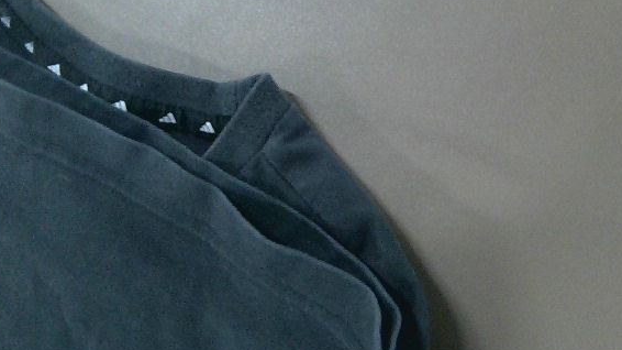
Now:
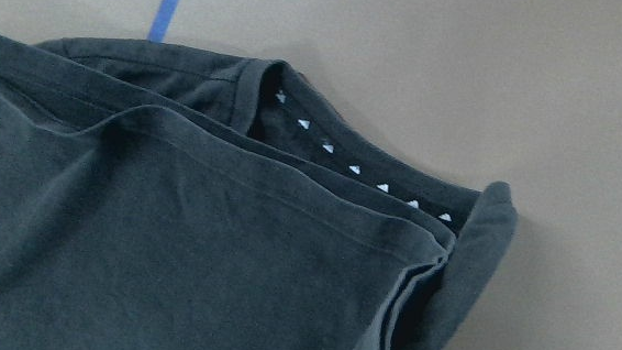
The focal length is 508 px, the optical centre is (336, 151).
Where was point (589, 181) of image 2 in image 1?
[453, 85]
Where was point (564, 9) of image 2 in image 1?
out of view
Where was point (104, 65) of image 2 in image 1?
out of view
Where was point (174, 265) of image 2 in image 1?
out of view
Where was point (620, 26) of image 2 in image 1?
out of view
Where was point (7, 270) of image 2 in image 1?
out of view
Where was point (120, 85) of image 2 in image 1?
out of view
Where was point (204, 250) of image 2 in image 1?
out of view
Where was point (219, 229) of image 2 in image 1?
out of view
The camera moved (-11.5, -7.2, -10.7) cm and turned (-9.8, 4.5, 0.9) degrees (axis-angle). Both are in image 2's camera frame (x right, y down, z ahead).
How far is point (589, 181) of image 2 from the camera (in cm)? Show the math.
In image 1: (453, 85)
Lens distortion: small
Corrected for the turn = (453, 85) rotated by (9.8, -4.5, -0.9) degrees = (413, -6)
Shift in y = -6 - 181 = -187 px
Pixels from centre = -6 - 151 = -157 px
Depth = (focal length * move down - pixels from centre * move ahead) / shift = (508 * (-7.2) - (-157) * (-10.7)) / (-187) = (-3657.6 - 1679.9) / (-187) = -5337.5 / (-187) = 28.5 cm
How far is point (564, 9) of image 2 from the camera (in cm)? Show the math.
In image 1: out of view, so can't triangulate
Depth by eye ~ 27.9 cm
